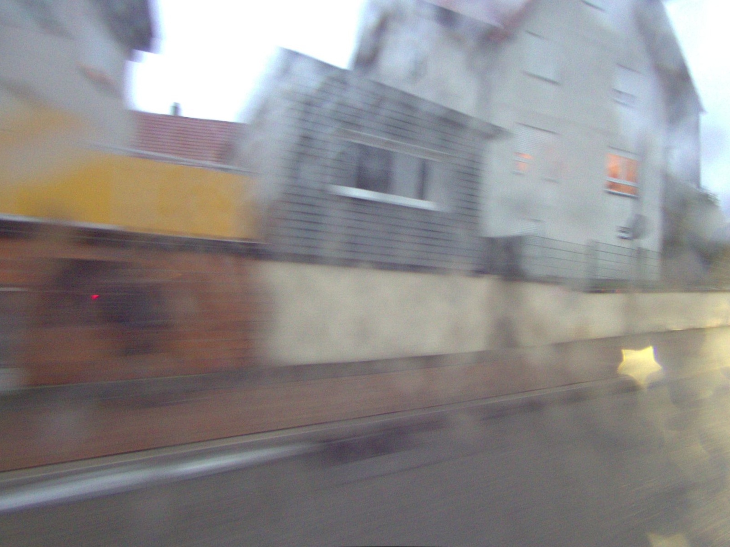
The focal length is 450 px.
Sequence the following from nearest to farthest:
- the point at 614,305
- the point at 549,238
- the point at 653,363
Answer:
the point at 653,363 < the point at 614,305 < the point at 549,238

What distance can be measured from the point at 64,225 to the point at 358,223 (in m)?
3.81

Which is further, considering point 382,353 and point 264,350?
point 382,353

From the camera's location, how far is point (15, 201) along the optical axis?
213 inches

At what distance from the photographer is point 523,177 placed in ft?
44.3

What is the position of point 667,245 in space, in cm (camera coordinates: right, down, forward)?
(1127, -100, 1604)

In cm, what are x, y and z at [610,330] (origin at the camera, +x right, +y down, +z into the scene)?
(602, 135, 1063)

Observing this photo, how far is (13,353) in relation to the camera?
206 inches

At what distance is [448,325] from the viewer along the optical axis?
7.89 m

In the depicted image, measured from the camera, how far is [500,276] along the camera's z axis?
31.6 ft

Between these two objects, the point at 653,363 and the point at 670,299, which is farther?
the point at 670,299

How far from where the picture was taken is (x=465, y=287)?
8.02 meters

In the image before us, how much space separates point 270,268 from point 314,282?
0.69 m

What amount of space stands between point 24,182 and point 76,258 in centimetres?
98

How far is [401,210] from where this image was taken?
751cm

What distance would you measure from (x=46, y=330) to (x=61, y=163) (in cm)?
189

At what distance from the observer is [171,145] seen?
6.04 meters

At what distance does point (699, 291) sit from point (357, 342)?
12.0m

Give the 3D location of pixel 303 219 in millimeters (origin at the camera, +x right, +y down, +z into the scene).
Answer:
(-915, -773, 6820)

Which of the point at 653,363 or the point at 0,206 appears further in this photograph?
the point at 653,363

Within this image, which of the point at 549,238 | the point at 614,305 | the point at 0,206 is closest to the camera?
the point at 0,206

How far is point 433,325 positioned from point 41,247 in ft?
18.2

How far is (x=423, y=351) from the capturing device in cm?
761
